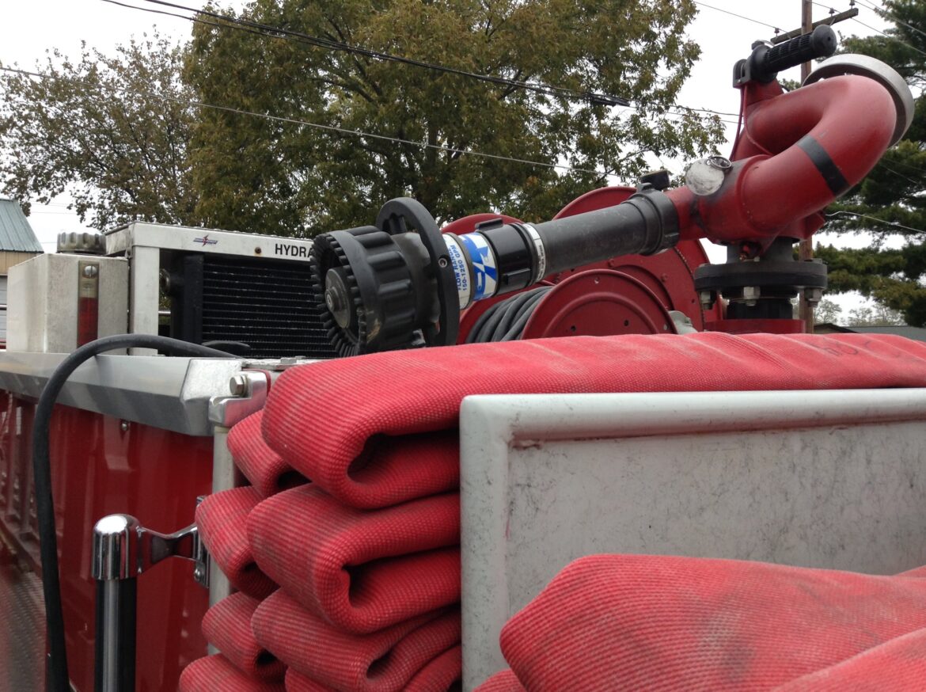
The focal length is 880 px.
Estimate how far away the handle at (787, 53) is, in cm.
128.5
